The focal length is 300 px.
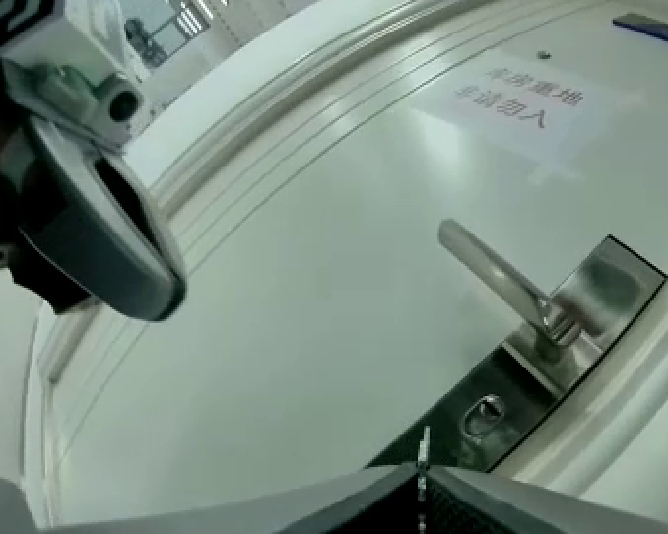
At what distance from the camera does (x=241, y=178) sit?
0.641 metres

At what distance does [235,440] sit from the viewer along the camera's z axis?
306mm

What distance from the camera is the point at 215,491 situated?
28.4 cm

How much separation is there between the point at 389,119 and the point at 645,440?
21.31 inches

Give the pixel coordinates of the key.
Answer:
(420, 460)

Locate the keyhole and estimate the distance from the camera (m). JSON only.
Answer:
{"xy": [483, 414], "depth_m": 0.186}

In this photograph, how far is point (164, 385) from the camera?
430 millimetres

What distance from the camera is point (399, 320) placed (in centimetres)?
27.8

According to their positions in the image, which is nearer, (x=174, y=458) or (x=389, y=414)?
(x=389, y=414)

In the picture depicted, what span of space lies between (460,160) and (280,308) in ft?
0.955

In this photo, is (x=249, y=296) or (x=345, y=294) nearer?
(x=345, y=294)

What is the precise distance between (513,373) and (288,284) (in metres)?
0.281

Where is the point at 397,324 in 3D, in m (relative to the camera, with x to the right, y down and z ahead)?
(0.059, 0.054, 0.277)

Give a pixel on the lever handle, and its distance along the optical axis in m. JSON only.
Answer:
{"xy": [499, 274], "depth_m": 0.186}

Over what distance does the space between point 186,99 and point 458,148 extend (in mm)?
1630

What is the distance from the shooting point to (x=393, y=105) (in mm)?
514

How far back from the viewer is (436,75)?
51.8cm

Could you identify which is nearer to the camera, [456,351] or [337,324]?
[456,351]

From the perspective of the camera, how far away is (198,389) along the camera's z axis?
381 millimetres

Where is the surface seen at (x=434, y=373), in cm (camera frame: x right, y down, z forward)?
(8.2, 9.0, 23.2)
